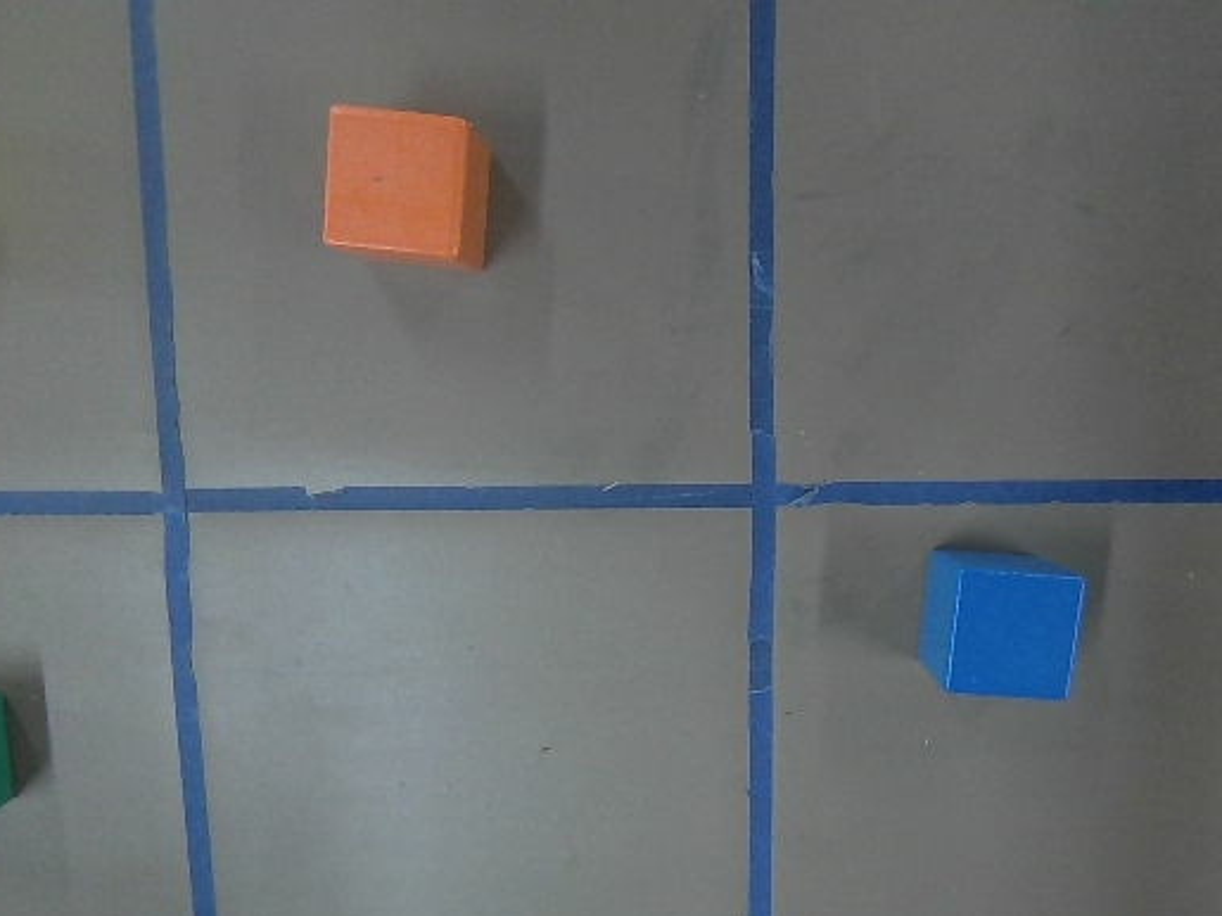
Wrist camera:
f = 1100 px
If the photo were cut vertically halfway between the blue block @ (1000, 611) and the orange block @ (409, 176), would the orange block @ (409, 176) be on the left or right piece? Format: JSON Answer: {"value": "left"}
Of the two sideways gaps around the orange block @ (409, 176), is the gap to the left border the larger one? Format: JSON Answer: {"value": "no"}
